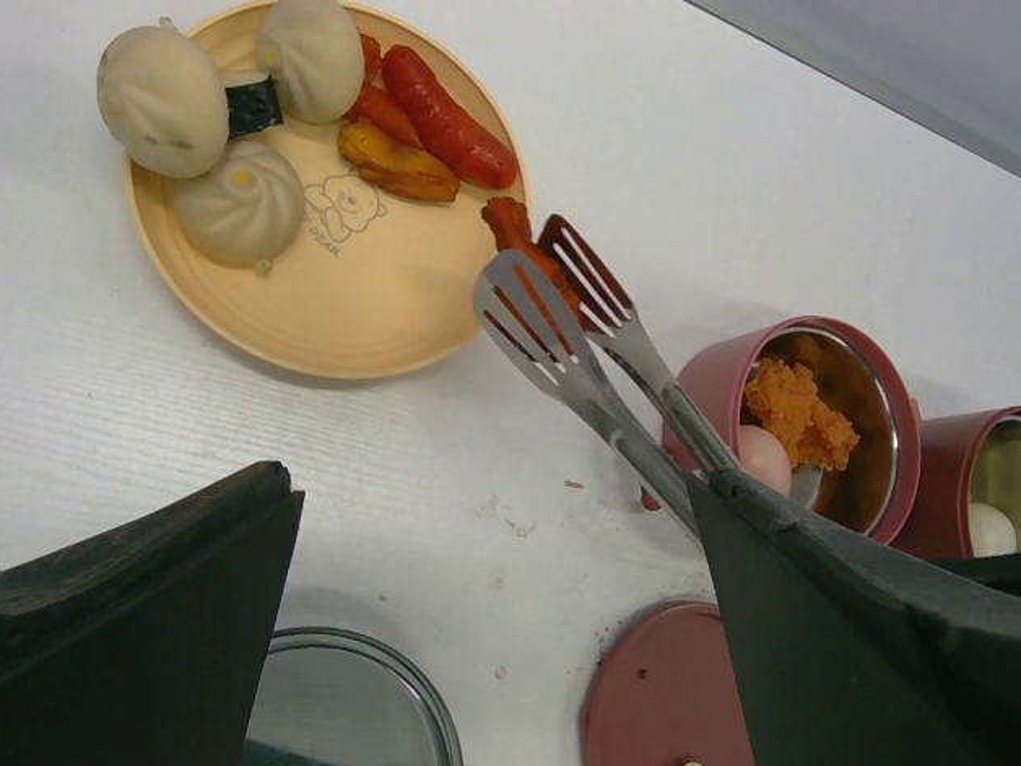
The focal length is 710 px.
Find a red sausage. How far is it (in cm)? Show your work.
Pixel: (460, 142)
Opposite edges: (382, 59), (504, 187)
Size in pixels = √((504 − 382)² + (187 − 59)²) = 177 px
True size ≈ 9.2 cm
Distance from the camera = focal length × true size ÷ size in pixels = 710 × 9.2 ÷ 177 = 36.9 cm
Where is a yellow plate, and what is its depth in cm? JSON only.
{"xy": [355, 313], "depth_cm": 36.7}
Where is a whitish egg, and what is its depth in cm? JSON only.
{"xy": [756, 439], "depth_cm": 41.4}
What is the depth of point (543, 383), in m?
0.30
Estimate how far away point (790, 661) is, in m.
0.10
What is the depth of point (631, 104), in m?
0.47
